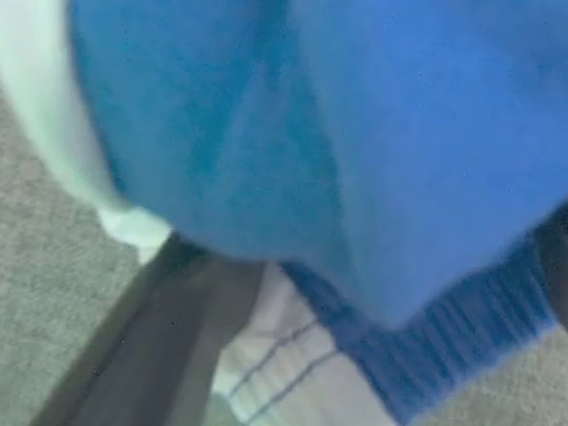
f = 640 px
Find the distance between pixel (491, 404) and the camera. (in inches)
4.8 in
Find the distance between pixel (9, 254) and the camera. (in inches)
5.1 in
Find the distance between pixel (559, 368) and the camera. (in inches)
4.7 in
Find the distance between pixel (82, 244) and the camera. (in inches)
5.0 in
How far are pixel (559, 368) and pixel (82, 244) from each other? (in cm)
9.1 cm
